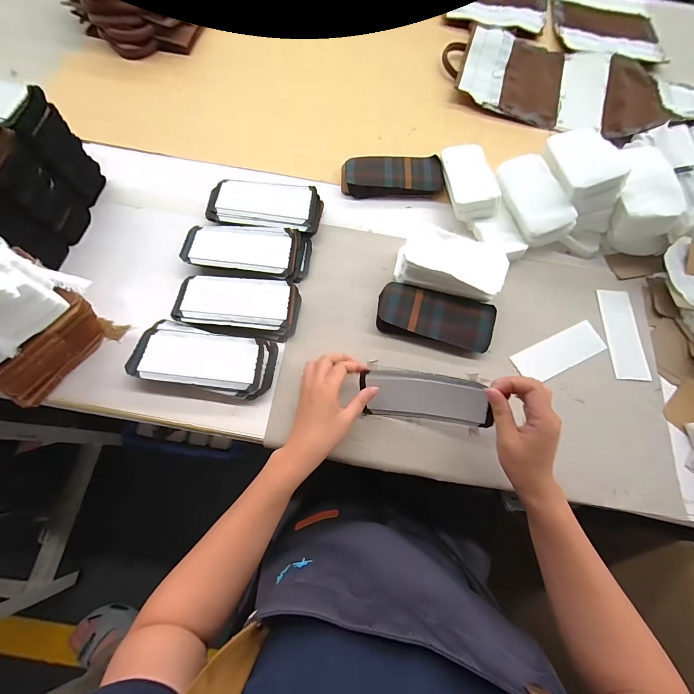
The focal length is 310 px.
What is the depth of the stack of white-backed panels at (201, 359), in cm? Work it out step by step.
Opposite edges: (135, 345), (275, 373)
True size ≈ 19.5 cm
Size in pixels = sqrt((275 - 135)^2 + (373 - 345)^2) = 143 px
Distance from the camera = focal length * true size / size in pixels = 310 * 19.5 / 143 = 42.3 cm
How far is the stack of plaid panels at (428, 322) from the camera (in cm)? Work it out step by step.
Opposite edges: (377, 306), (493, 331)
True size ≈ 17.8 cm
Size in pixels = sqrt((493 - 377)^2 + (331 - 306)^2) = 119 px
Distance from the camera = focal length * true size / size in pixels = 310 * 17.8 / 119 = 46.4 cm
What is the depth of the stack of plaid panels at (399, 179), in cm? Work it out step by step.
Opposite edges: (341, 178), (443, 175)
True size ≈ 18.3 cm
Size in pixels = sqrt((443 - 341)^2 + (178 - 175)^2) = 102 px
Distance from the camera = focal length * true size / size in pixels = 310 * 18.3 / 102 = 55.6 cm
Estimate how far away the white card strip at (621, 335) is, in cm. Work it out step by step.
Opposite edges: (609, 290), (634, 381)
True size ≈ 14.7 cm
Size in pixels = sqrt((634 - 609)^2 + (381 - 290)^2) = 94 px
Distance from the camera = focal length * true size / size in pixels = 310 * 14.7 / 94 = 48.5 cm
